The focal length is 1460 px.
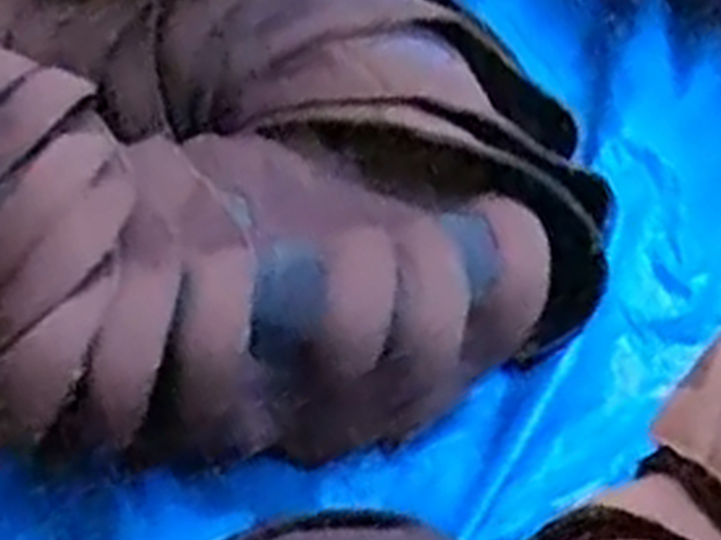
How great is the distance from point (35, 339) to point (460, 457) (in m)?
0.244

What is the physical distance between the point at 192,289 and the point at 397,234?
0.380 feet

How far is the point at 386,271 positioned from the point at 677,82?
1.152 ft

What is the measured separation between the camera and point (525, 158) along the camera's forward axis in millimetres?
826

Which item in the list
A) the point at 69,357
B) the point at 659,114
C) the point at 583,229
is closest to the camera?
the point at 69,357

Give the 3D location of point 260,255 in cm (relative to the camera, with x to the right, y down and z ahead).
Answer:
(-5.3, -0.8, 77.3)

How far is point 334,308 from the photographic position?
761 mm

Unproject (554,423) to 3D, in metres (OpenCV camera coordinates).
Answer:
(0.109, 0.086, 0.841)

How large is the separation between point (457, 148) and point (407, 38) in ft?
0.279

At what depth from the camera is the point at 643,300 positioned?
92.7cm

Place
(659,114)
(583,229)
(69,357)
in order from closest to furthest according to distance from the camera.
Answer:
(69,357) → (583,229) → (659,114)

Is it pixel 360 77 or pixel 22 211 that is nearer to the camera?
pixel 22 211

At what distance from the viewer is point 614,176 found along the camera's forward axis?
96.3 centimetres

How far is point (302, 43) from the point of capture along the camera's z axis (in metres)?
0.885

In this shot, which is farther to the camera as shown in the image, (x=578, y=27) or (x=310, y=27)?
(x=578, y=27)

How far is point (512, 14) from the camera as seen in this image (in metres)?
1.121

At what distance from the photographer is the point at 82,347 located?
744mm

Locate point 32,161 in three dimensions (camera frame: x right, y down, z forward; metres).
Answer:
(-0.180, -0.060, 0.792)

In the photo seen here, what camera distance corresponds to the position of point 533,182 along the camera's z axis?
32.22 inches

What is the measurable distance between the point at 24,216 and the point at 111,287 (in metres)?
0.063

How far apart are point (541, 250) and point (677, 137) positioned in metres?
0.218

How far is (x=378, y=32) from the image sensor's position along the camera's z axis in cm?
85.4

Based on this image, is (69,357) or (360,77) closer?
(69,357)
